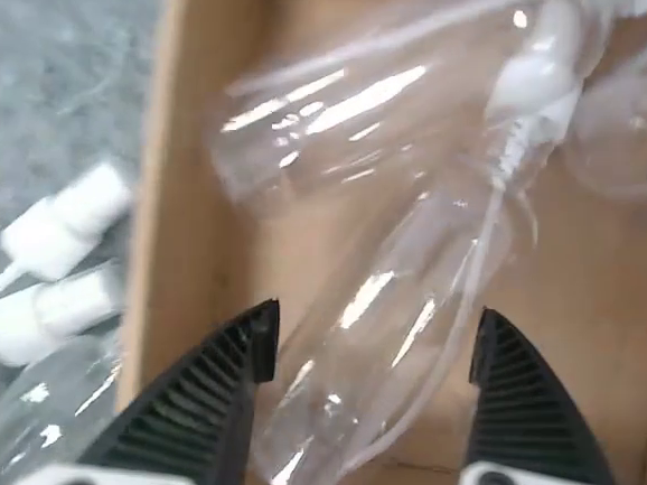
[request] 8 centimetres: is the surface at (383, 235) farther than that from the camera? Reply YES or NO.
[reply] YES
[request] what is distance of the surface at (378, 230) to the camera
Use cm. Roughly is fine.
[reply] 18 centimetres
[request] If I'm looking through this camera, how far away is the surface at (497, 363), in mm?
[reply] 107 millimetres
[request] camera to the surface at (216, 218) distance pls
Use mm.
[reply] 174 millimetres
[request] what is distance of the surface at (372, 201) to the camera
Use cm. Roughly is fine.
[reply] 18 centimetres
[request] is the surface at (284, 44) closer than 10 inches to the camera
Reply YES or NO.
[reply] YES
